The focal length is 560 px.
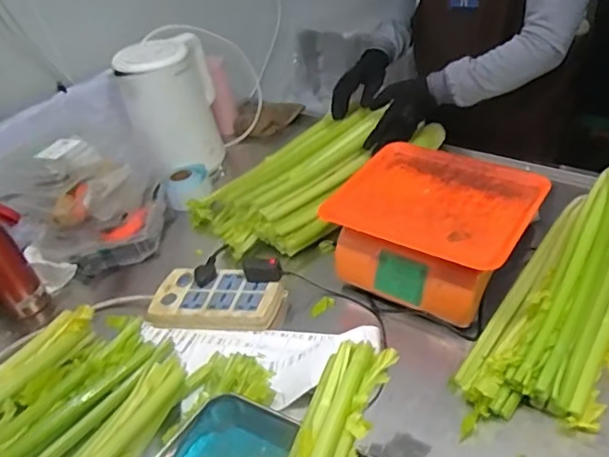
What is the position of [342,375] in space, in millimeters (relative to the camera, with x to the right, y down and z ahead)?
(43, 148, 575)

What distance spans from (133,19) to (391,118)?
563 mm

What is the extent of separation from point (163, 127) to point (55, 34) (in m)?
0.228

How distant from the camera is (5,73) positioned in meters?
0.974

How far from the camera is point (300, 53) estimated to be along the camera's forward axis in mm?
1492

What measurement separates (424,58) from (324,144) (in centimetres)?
27.4

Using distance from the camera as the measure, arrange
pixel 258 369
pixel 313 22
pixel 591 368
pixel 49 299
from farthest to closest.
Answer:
pixel 313 22 → pixel 49 299 → pixel 258 369 → pixel 591 368

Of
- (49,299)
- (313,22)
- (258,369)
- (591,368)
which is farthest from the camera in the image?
(313,22)

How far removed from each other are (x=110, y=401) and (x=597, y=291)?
63.8 cm

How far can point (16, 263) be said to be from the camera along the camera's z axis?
949 millimetres

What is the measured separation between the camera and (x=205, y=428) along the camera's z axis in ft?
2.020

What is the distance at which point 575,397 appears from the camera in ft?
2.026

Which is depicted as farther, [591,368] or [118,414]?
[118,414]

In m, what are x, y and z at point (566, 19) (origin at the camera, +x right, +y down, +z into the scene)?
(0.431, -0.345, 0.839)

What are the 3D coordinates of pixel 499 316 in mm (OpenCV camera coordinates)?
(274, 123, 749)

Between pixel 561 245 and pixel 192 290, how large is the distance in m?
0.554

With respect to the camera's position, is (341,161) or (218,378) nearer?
(218,378)

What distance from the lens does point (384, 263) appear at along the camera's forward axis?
81.5cm

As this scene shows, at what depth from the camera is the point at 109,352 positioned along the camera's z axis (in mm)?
808

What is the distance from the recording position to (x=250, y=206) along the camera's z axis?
97.4cm

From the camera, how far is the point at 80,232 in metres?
0.987

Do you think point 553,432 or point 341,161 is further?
point 341,161

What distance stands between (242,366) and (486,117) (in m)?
0.639
